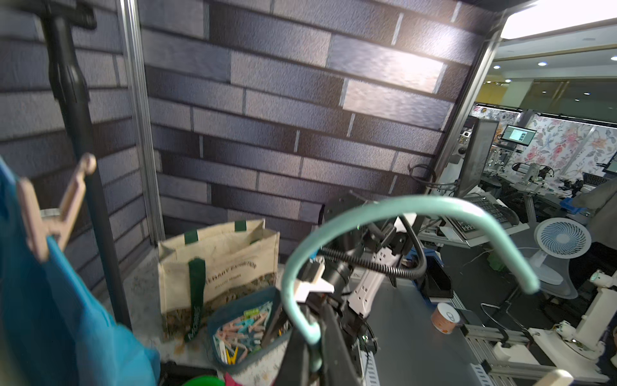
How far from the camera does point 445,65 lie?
2.168 feet

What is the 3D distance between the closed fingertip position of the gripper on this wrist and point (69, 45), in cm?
39.8

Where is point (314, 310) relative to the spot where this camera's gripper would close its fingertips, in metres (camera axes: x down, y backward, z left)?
(0.104, -0.205, -0.003)

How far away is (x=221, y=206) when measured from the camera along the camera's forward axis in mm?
859

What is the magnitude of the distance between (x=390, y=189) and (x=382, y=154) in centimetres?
13.8

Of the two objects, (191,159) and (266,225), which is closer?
(191,159)

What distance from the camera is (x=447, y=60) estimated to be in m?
0.655

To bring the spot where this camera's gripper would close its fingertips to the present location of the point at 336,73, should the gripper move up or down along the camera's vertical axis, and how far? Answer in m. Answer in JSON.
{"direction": "up", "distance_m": 0.389}

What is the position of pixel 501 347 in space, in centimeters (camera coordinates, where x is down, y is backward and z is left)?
(50.3, -74.4, -65.2)

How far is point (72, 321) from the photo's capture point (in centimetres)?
16.0

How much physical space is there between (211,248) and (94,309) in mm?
593

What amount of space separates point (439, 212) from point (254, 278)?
738mm

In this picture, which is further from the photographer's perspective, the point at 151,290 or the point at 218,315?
the point at 151,290

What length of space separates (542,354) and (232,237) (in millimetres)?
1146

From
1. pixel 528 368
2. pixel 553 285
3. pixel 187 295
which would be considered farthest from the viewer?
pixel 553 285

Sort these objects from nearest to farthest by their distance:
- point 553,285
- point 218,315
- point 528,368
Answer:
point 218,315 → point 528,368 → point 553,285

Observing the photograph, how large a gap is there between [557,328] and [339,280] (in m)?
0.998

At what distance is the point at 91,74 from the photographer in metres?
0.551

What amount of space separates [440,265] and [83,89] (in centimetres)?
119.8

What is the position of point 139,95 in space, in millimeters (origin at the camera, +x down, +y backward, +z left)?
(-280, -676, 538)

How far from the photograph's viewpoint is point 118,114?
645mm

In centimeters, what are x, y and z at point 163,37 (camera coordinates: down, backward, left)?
(-42.2, -63.2, 43.3)

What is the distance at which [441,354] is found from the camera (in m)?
0.715

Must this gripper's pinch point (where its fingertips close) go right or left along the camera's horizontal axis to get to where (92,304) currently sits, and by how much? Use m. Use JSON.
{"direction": "left", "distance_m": 0.166}

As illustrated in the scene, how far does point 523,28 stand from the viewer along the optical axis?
521 mm

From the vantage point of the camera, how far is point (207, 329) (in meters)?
0.641

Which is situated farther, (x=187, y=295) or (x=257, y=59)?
(x=257, y=59)
